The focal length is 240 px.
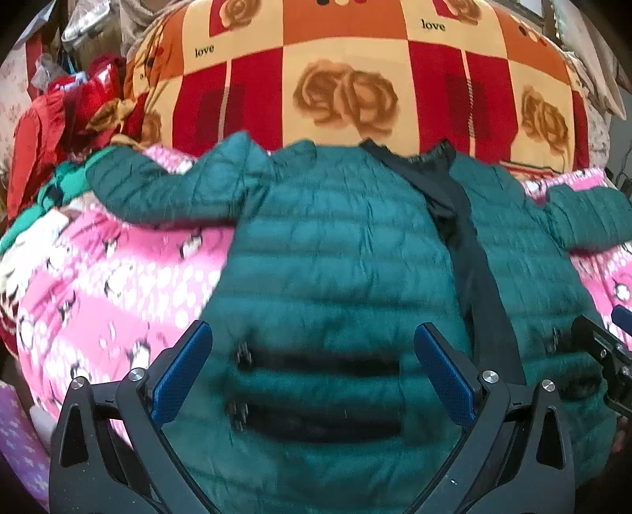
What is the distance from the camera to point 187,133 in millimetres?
447

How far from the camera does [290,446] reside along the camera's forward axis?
0.114m

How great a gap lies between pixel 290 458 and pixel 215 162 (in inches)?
12.10

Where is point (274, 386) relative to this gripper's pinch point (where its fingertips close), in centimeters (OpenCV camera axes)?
(-2.5, 4.7, 1.0)

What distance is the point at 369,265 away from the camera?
0.201 m

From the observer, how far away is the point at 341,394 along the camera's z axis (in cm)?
13.6

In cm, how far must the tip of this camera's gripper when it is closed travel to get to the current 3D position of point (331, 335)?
3.9

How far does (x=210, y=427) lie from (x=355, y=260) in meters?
0.172

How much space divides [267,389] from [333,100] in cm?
46.9

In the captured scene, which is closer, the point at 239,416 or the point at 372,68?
the point at 239,416

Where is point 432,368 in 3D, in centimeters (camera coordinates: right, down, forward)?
(5.2, 4.7, 8.9)

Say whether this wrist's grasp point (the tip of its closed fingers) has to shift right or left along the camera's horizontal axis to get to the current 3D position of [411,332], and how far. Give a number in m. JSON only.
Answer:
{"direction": "right", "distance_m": 0.070}

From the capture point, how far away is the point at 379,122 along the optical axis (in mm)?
398

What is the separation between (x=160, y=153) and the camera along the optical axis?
0.409 metres

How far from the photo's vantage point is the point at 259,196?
0.256 metres

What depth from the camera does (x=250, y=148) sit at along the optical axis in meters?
0.292

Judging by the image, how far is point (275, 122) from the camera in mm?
424

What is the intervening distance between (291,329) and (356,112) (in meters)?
0.411

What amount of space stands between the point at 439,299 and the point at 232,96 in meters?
0.535

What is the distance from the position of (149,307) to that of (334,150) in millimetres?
351

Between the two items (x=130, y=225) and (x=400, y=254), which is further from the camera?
(x=130, y=225)

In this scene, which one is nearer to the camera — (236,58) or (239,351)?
(239,351)

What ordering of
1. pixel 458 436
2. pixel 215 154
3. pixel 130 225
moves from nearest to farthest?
pixel 458 436, pixel 215 154, pixel 130 225

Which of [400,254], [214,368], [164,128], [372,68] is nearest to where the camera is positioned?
[214,368]

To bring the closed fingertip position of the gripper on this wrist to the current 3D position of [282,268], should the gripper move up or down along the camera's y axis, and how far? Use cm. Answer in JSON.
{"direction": "up", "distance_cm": 2.7}

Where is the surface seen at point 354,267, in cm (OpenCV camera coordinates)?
(3.4, 0.7, 20.0)

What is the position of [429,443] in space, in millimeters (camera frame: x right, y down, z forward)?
(70, 111, 104)
